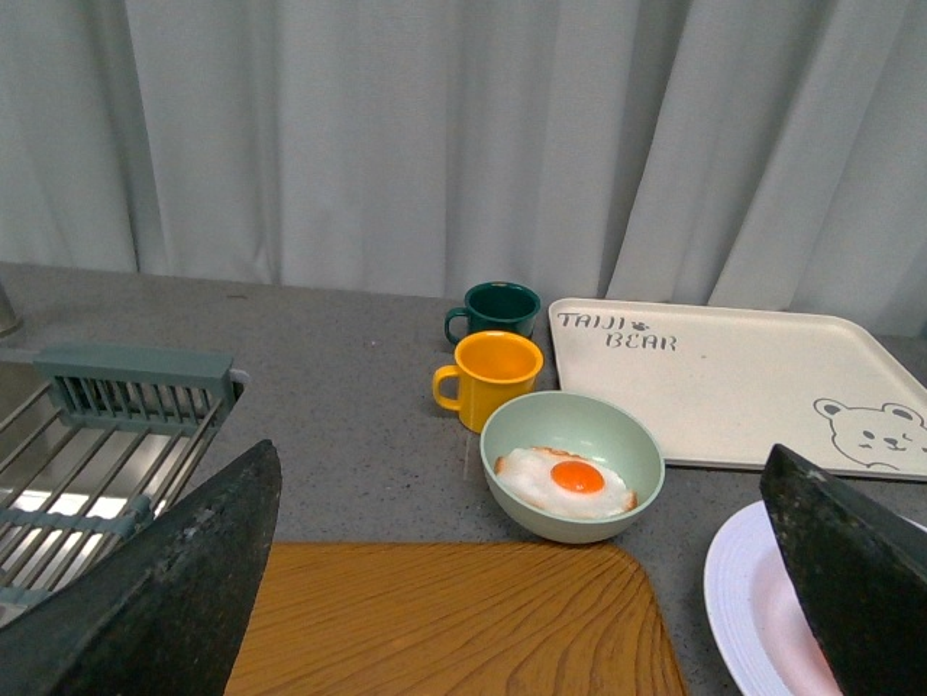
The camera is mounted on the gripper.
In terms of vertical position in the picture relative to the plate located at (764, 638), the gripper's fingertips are further up.
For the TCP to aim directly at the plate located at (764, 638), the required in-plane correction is 0.171 metres right and 0.252 metres down.
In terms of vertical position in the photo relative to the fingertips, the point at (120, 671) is further down.
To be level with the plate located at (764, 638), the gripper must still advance 0.134 metres.
